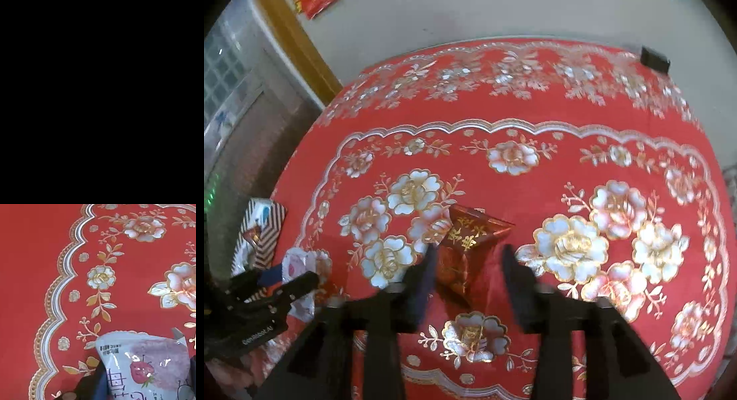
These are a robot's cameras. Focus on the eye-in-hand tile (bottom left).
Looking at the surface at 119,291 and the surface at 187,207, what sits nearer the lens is the surface at 119,291.
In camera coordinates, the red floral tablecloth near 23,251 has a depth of 21.7 cm.
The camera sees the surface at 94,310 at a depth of 16.9 cm.
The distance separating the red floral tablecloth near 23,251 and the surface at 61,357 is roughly 13.7 cm.
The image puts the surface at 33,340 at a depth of 16.5 cm.
